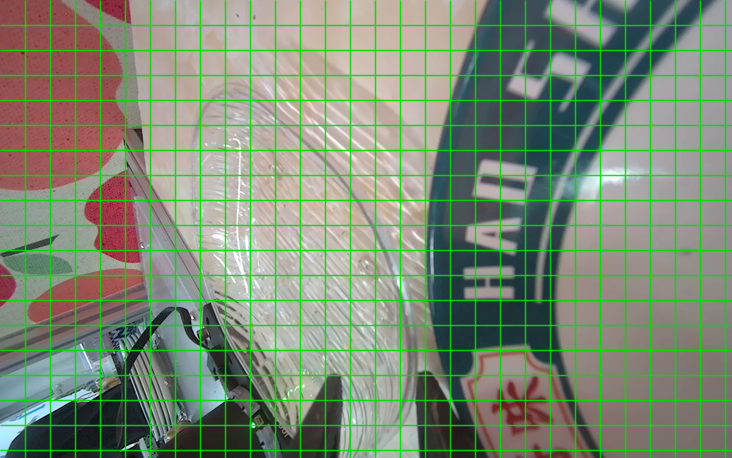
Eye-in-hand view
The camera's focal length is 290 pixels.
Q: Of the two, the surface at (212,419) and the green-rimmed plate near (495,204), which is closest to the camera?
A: The green-rimmed plate near (495,204)
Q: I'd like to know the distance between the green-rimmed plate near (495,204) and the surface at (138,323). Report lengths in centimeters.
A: 67.3 cm
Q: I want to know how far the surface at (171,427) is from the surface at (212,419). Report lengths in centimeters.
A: 40.8 cm
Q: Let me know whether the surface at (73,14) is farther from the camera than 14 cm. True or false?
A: True
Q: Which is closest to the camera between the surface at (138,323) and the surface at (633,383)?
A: The surface at (633,383)
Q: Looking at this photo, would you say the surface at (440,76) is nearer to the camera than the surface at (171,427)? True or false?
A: True
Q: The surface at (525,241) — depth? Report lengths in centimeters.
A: 5.8 cm
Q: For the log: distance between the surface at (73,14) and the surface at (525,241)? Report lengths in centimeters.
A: 37.3 cm
